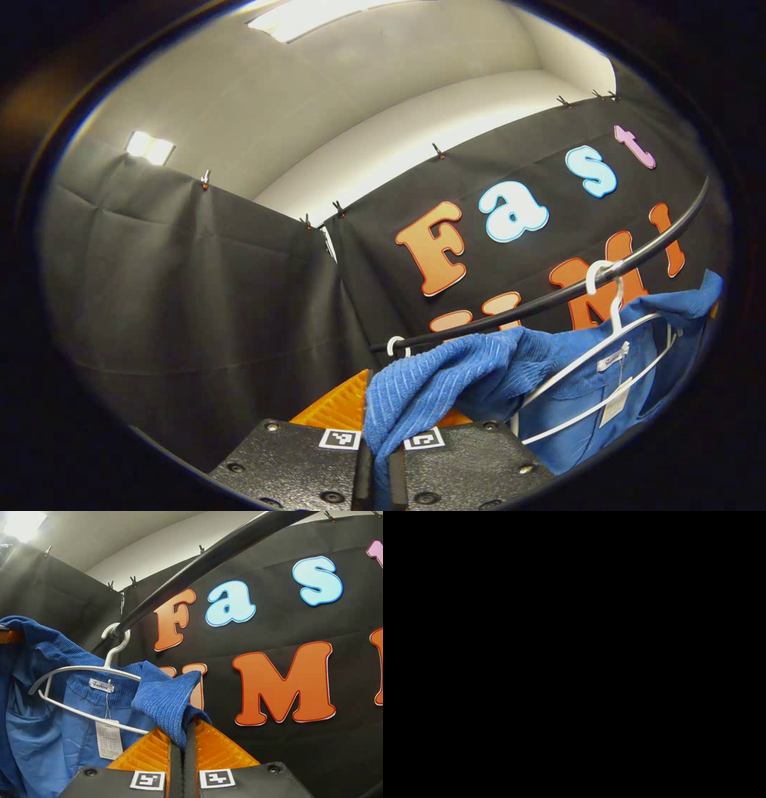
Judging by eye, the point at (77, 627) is 96 centimetres from the camera.
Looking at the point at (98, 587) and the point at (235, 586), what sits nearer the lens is the point at (235, 586).
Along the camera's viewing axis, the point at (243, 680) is 67 centimetres out.
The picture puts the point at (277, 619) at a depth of 63 centimetres.
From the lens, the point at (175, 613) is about 95 centimetres away.
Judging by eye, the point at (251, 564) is 74 centimetres from the camera.
